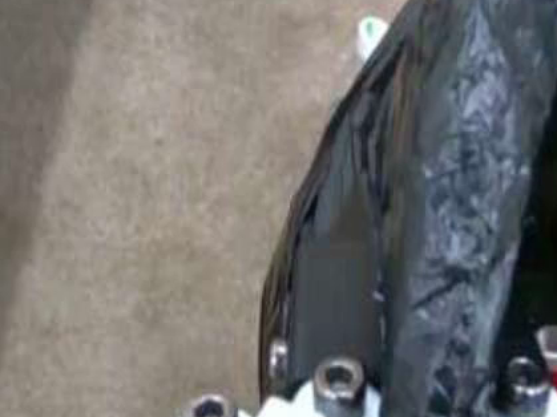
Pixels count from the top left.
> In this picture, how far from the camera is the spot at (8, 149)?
0.681 m
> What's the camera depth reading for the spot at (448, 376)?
0.086 m
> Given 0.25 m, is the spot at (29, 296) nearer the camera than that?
no
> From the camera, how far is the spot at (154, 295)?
0.629 m
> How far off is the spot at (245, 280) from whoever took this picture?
0.655 m
